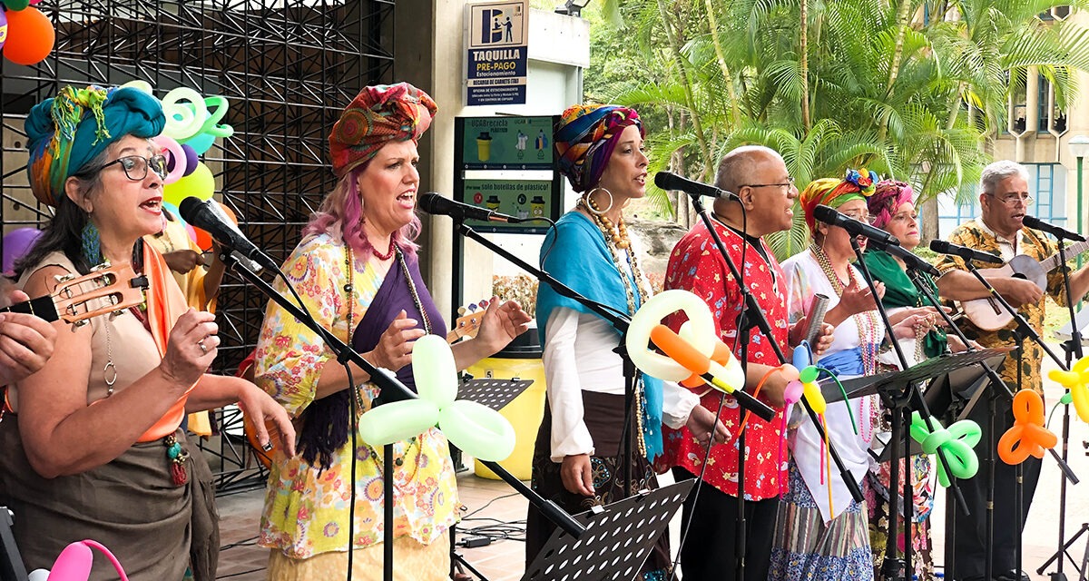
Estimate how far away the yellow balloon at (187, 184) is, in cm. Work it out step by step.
Edge pixels: (165, 204), (212, 174)
True size across the line of sight ~ 23.2 cm
Size in the image = sqrt((212 - 165)**2 + (204 - 174)**2) = 56 px
Focal length ~ 1130 px
Distance = focal length * true size / size in the image = 1130 * 23.2 / 56 = 468.1 cm
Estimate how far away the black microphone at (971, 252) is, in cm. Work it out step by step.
Edge pixels: (929, 243), (1003, 263)
True size across the line of sight ~ 28.1 cm
Size in the image = sqrt((1003 - 929)**2 + (263 - 243)**2) = 77 px
Distance = focal length * true size / size in the image = 1130 * 28.1 / 77 = 412.4 cm
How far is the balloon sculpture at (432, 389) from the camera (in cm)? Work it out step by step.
Edge pixels: (358, 429), (514, 429)
True size across the line of sight ~ 26.3 cm
Size in the image = 514 - 358 = 156 px
Distance = focal length * true size / size in the image = 1130 * 26.3 / 156 = 190.5 cm
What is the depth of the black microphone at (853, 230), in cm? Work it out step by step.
Edge pixels: (814, 208), (899, 244)
True size across the line of sight ~ 30.0 cm
Size in the image = sqrt((899 - 814)**2 + (244 - 208)**2) = 92 px
Distance = focal length * true size / size in the image = 1130 * 30.0 / 92 = 368.5 cm
